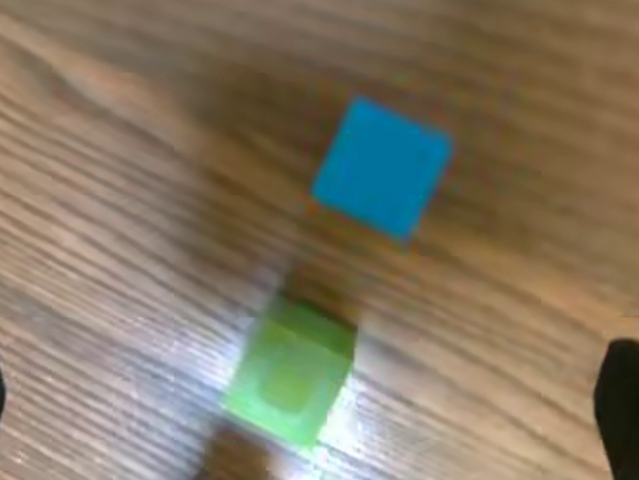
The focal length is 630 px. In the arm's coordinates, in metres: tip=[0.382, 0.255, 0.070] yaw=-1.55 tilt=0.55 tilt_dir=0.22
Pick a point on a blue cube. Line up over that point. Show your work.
Blue cube: pixel (383, 165)
Going straight down, the gripper lands at: (330, 299)
Gap right in the picture ≈ 0.014 m
Gap up in the picture ≈ 0.036 m
Picture right, in the arm's axes = (cos(yaw), sin(yaw)) = (cos(-1.55), sin(-1.55)) = (0.021, -1.000)
Picture up, in the arm's axes = (-sin(yaw), cos(yaw)) = (1.000, 0.021)
Move = gap right · picture right + gap up · picture up = 0.014 · (0.021, -1.000) + 0.036 · (1.000, 0.021) = (0.036, -0.013) m
New position = tip + move = (0.382, 0.255) + (0.036, -0.013) = (0.418, 0.242) m
Distance to move = √(0.036² + (-0.013)²) = 0.038 m
Lined up before the move (within 0.02 m)? 0.038 ≥ 0.02, so no
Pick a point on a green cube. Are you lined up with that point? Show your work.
Green cube: pixel (293, 370)
Going straight down, the gripper lands at: (330, 299)
Gap right in the picture ≈ -0.006 m
Gap up in the picture ≈ -0.014 m
Picture right, in the arm's axes = (cos(yaw), sin(yaw)) = (cos(-1.55), sin(-1.55)) = (0.021, -1.000)
Picture up, in the arm's axes = (-sin(yaw), cos(yaw)) = (1.000, 0.021)
Move = gap right · picture right + gap up · picture up = -0.006 · (0.021, -1.000) + (-0.014) · (1.000, 0.021) = (-0.014, 0.006) m
New position = tip + move = (0.382, 0.255) + (-0.014, 0.006) = (0.368, 0.261) m
Distance to move = √((-0.014)² + 0.006²) = 0.015 m
Lined up (within 0.02 m)? 0.015 < 0.02, so yes
